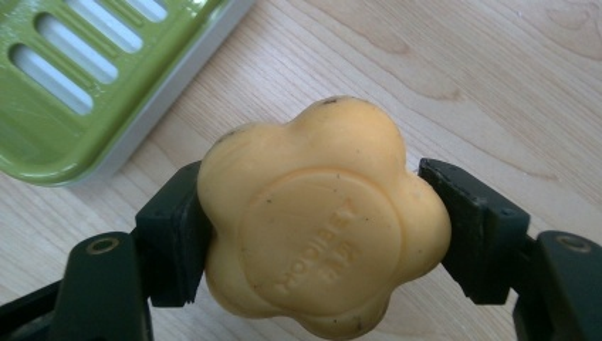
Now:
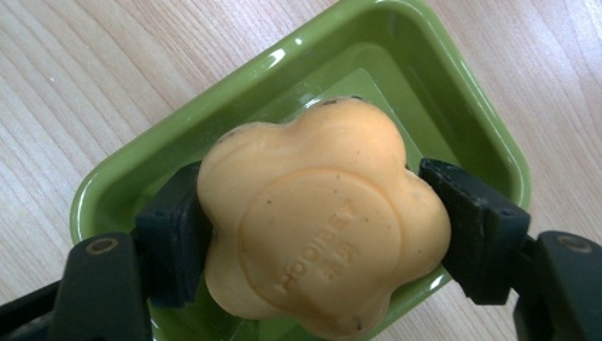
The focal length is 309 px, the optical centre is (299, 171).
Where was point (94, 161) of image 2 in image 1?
out of view
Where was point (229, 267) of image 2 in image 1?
on the gripper
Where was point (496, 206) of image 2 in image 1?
on the gripper
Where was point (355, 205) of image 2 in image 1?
moved
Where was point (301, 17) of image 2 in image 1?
out of view
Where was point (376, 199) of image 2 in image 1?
moved
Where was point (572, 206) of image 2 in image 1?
out of view
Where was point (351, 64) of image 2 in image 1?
out of view
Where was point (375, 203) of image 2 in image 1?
moved
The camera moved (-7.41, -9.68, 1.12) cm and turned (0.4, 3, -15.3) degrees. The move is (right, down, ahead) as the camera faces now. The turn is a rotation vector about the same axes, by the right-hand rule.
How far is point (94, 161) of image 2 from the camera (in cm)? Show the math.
Same point in image 1: out of view, so can't triangulate
Depth by eye ≈ 12.3 cm
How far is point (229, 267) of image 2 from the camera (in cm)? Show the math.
Same point in image 1: it moves with the camera, so can't triangulate
Depth by eye ≈ 6.9 cm
